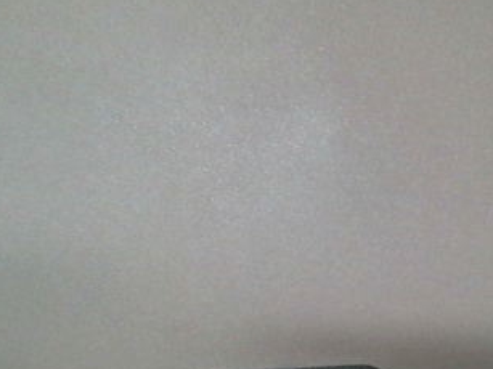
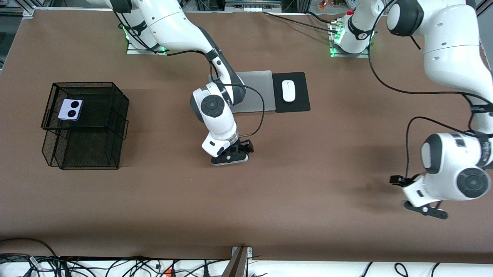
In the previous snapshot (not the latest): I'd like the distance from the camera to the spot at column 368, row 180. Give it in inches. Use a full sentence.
In camera coordinates, the spot at column 368, row 180 has a depth of 8.4in.
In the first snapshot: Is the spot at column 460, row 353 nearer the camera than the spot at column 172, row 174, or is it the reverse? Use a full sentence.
Of the spot at column 172, row 174 and the spot at column 460, row 353, the one nearer the lens is the spot at column 460, row 353.
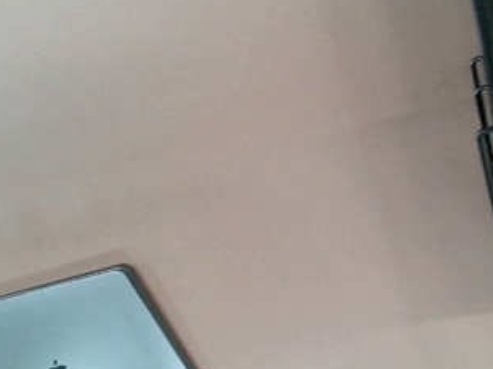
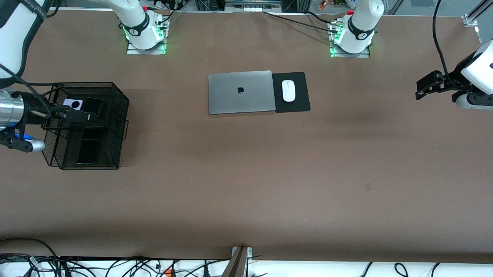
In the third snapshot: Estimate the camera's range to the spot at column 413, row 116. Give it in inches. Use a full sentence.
The depth of the spot at column 413, row 116 is 19.6in.
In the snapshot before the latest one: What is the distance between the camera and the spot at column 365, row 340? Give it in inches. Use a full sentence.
The spot at column 365, row 340 has a depth from the camera of 24.5in.
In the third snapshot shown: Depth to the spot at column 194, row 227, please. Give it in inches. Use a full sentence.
The image puts the spot at column 194, row 227 at a depth of 23.6in.
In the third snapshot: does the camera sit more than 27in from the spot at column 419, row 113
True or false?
false
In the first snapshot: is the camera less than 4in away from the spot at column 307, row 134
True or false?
false
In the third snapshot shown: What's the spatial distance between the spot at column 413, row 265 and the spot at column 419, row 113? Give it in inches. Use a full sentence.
The estimated distance from the spot at column 419, row 113 to the spot at column 413, row 265 is 6.0in.
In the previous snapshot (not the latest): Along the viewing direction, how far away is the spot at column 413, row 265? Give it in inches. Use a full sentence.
The spot at column 413, row 265 lies at roughly 22.3in from the camera.
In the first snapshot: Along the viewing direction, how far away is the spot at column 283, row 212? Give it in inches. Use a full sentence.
The camera sees the spot at column 283, row 212 at a depth of 8.6in.
